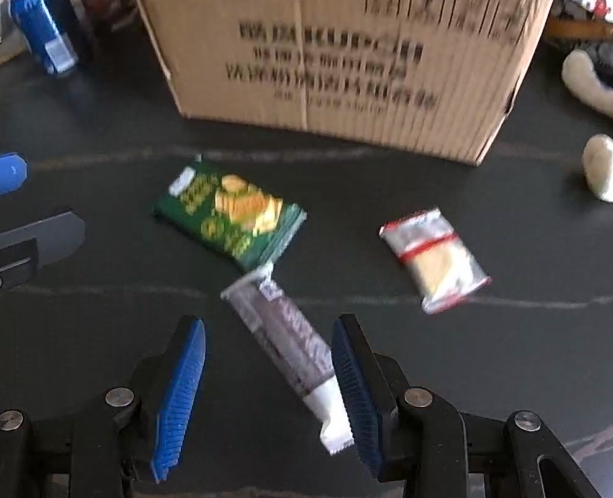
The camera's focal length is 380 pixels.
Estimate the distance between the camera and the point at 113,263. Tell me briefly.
The camera is 226 mm from the point at 113,263.
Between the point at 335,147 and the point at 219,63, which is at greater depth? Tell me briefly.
The point at 335,147 is further.
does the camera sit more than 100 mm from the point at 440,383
Yes
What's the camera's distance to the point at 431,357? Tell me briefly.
200 mm from the camera.
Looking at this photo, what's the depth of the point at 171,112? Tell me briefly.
Around 283 mm.
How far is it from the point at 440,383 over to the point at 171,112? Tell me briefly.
Roughly 276 mm.
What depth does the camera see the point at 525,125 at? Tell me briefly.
Looks like 274 mm.
